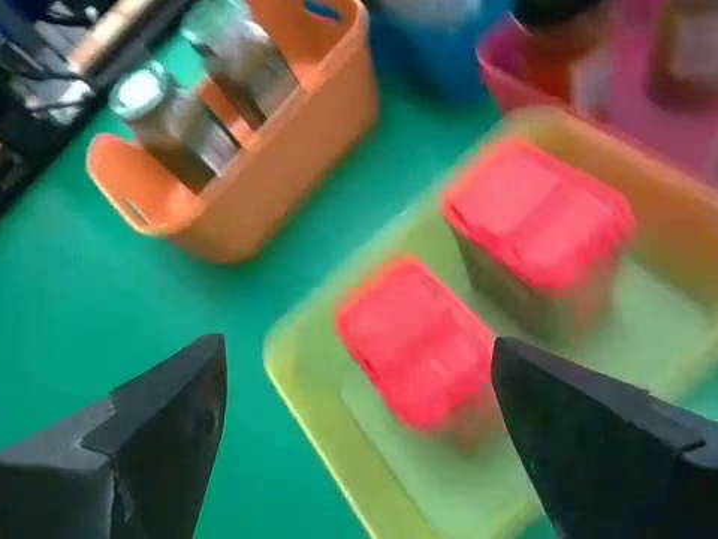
Is the closest approach of the TCP's axis to the orange bin at (223, 222) within 0.037 meters?
No.

What is the distance that the fingertips are from the yellow tray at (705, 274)? (in metres) A rough figure will do.
0.20 meters.

Along the approach direction, how far is the orange bin at (223, 222) past the fingertips? (in metres) A rough figure will do.
0.21 meters.

